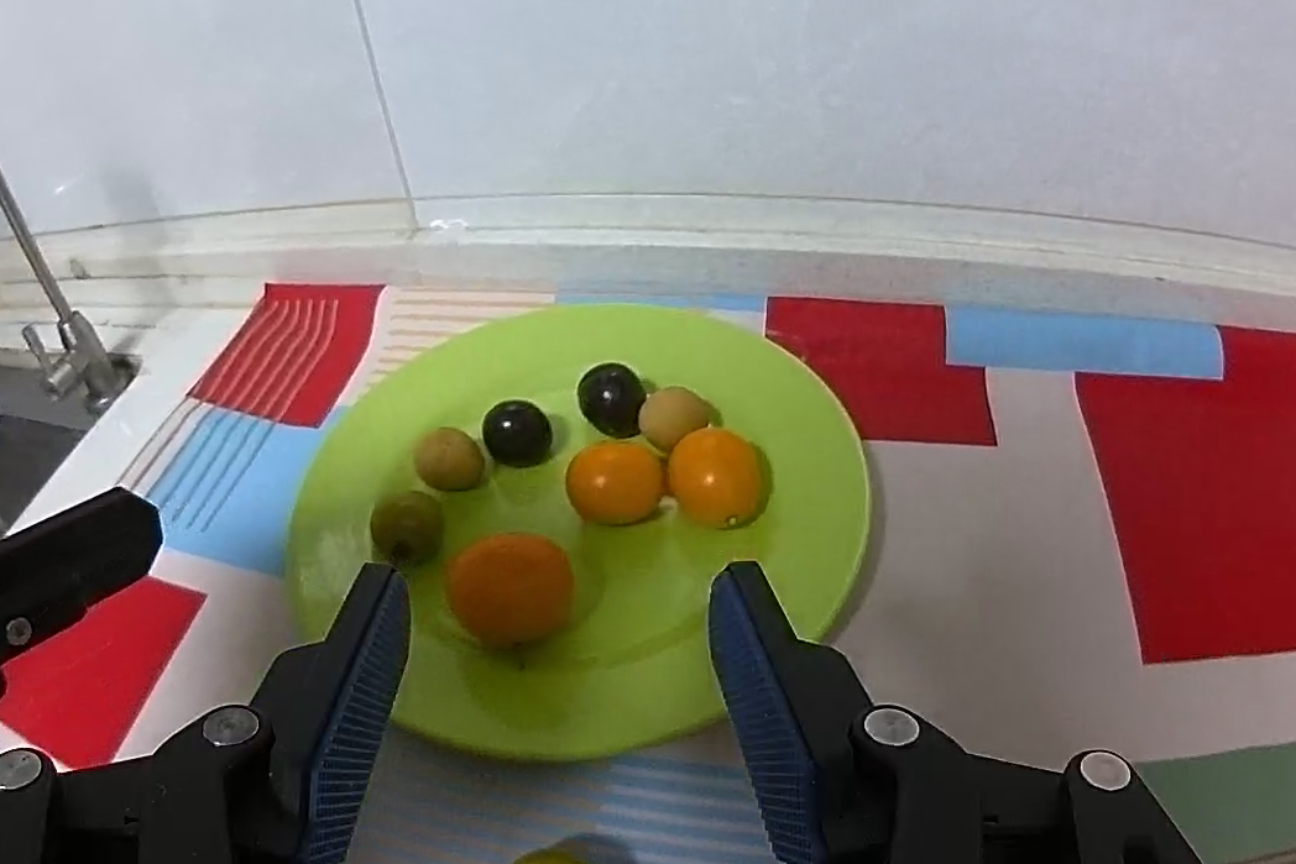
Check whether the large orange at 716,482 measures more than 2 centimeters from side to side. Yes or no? yes
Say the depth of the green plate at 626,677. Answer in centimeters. Somewhere near 22.2 centimeters.
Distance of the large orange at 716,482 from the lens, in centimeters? 25.7 centimeters or so.
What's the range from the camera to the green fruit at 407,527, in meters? Estimated at 0.268 meters.
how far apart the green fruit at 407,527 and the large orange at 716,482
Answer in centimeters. About 11.1 centimeters apart.
